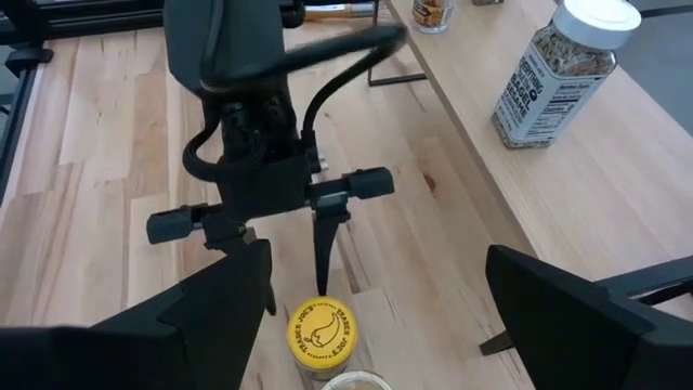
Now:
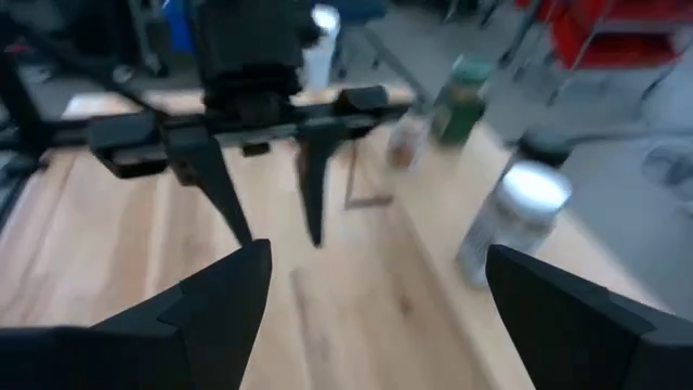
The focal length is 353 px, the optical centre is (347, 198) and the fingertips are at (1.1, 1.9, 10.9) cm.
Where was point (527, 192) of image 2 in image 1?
[587, 16]
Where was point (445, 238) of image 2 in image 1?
[480, 98]
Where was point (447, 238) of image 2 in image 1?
[482, 98]
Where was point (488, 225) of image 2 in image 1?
[532, 70]
